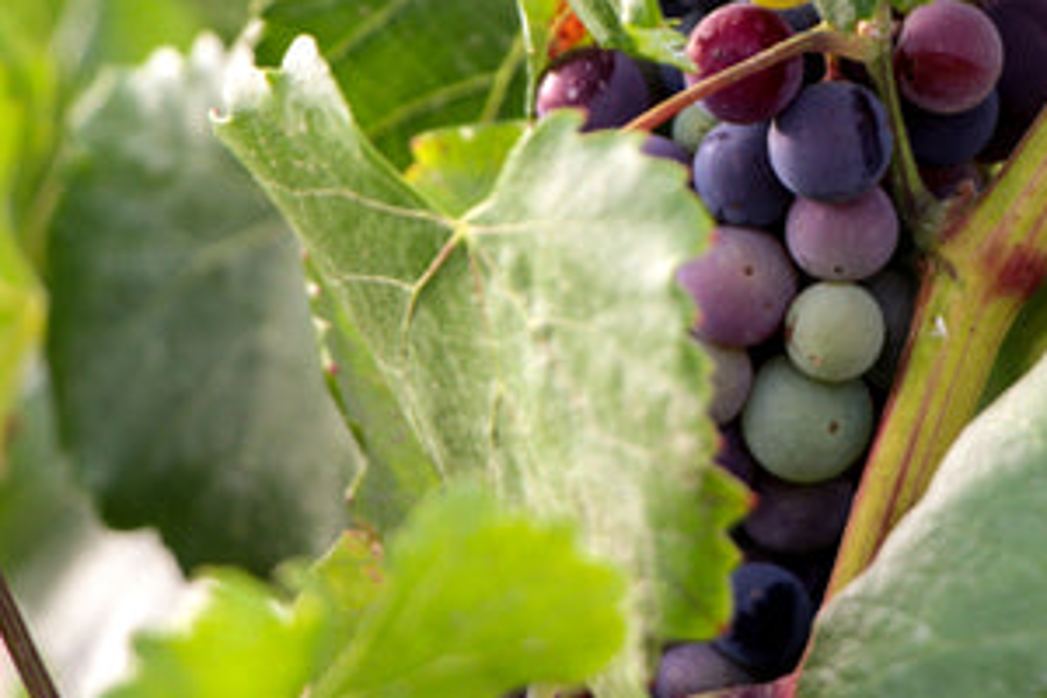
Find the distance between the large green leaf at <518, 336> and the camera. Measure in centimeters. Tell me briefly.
About 23.3 centimeters.
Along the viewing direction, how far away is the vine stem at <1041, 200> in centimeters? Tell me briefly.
About 24.5 centimeters from the camera.
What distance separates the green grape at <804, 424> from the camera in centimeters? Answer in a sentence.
It's 24.4 centimeters away.
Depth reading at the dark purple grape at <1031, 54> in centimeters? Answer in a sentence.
It's about 25.5 centimeters away.
